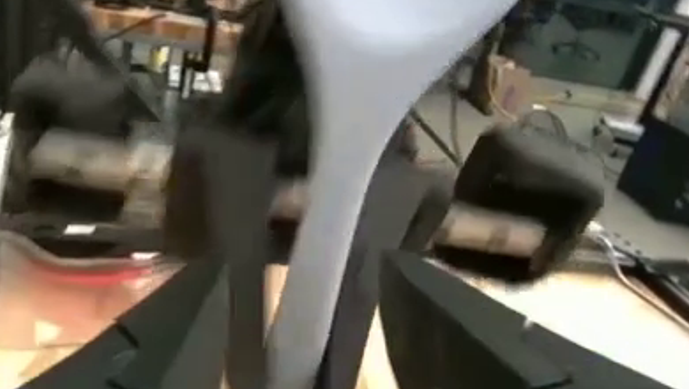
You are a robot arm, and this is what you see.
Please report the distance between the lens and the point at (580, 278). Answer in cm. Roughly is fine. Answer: 72 centimetres
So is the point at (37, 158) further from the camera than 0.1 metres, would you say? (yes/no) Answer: yes
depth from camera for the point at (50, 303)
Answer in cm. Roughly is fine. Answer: 42 centimetres
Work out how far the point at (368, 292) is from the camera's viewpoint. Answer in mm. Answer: 147 millimetres
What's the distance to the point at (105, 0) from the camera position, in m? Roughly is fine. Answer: 1.47 metres
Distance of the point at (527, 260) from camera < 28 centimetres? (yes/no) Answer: yes
